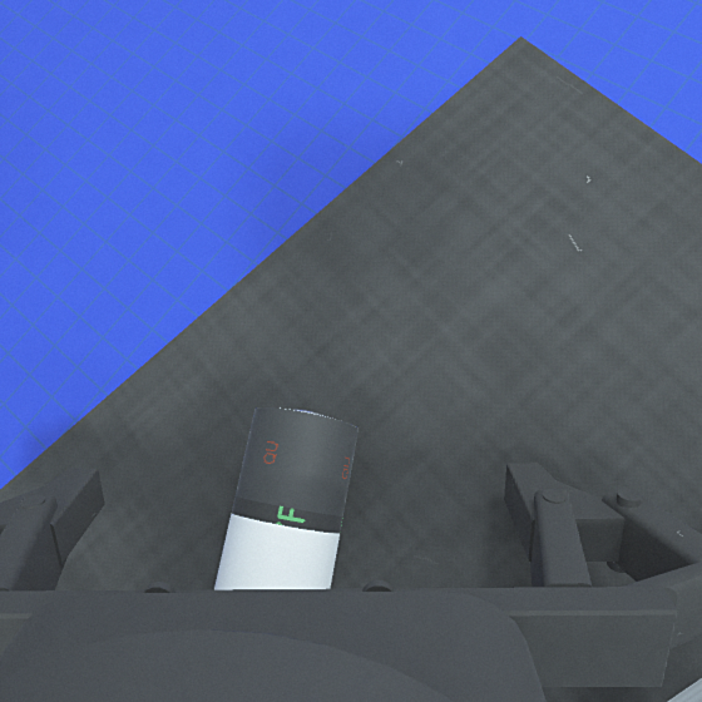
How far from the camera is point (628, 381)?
145 millimetres

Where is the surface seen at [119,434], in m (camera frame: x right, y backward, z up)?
(-0.066, -0.168, -0.024)

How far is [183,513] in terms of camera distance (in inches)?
6.21

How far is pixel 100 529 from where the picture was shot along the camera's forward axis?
161 millimetres

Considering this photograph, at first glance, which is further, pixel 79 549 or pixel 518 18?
pixel 518 18

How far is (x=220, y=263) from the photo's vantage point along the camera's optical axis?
0.18 meters

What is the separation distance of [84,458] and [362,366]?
3.32 inches

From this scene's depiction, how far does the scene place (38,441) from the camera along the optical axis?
174mm

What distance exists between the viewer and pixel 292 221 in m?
0.18

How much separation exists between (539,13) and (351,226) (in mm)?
90

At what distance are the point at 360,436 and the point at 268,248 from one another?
2.53 inches

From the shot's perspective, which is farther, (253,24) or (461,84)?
(253,24)

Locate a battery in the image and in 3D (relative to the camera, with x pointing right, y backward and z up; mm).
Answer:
[288, 502], at (-13, -127, -33)

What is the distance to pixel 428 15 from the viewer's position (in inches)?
7.47

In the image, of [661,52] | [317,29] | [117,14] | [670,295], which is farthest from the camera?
[117,14]

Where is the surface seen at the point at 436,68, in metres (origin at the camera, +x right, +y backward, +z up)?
(0.027, -0.183, 0.088)

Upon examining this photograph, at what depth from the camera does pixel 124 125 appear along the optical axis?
20.2 centimetres

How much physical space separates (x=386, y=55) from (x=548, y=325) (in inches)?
4.07
